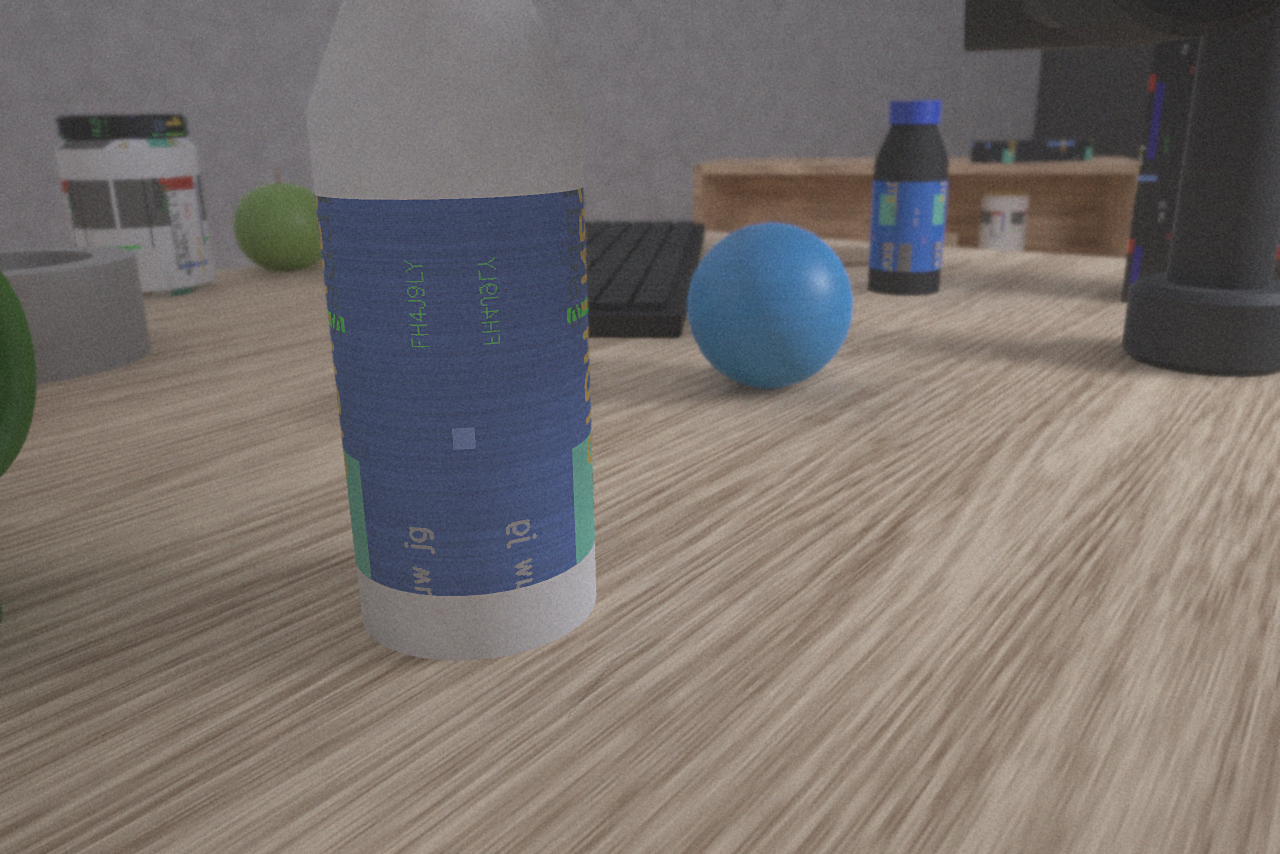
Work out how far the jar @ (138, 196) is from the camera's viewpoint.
61.4 centimeters.
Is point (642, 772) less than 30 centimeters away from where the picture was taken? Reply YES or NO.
YES.
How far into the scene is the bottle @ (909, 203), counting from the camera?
59.0 centimeters.
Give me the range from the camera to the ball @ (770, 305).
36.8 centimeters.
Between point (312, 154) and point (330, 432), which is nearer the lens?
Point (312, 154).
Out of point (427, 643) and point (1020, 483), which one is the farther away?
Point (1020, 483).
